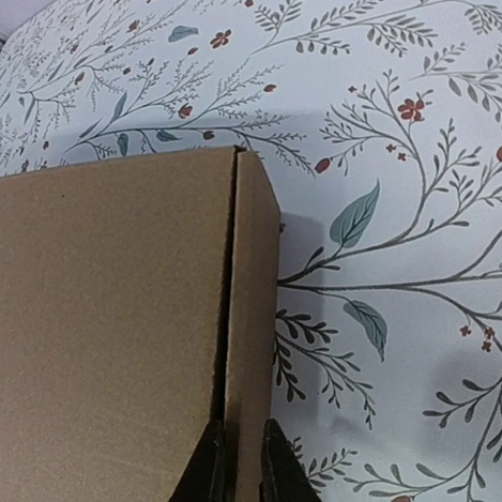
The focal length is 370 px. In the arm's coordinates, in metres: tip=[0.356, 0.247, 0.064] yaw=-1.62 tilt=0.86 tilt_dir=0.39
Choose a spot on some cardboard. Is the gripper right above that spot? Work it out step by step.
Cardboard: pixel (84, 306)
Where the gripper would land: (301, 409)
Error right in the picture ~ -0.056 m
Error up in the picture ~ 0.039 m
Picture right, in the arm's axes = (cos(yaw), sin(yaw)) = (cos(-1.62), sin(-1.62)) = (-0.049, -0.999)
Picture up, in the arm's axes = (-sin(yaw), cos(yaw)) = (0.999, -0.049)
Move = error right * picture right + error up * picture up = -0.056 * (-0.049, -0.999) + 0.039 * (0.999, -0.049) = (0.042, 0.054) m
New position = tip + move = (0.356, 0.247) + (0.042, 0.054) = (0.398, 0.301) m
Length of the move = sqrt(0.042**2 + 0.054**2) = 0.068 m
Lined up (within 0.02 m)? 0.068 >= 0.02, so no
